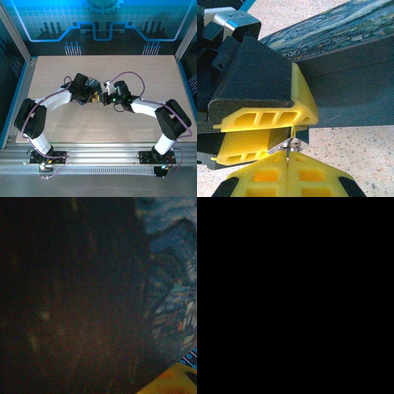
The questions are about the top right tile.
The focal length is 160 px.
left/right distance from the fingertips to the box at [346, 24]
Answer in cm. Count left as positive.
-4.1

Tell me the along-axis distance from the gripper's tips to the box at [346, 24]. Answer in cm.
5.4

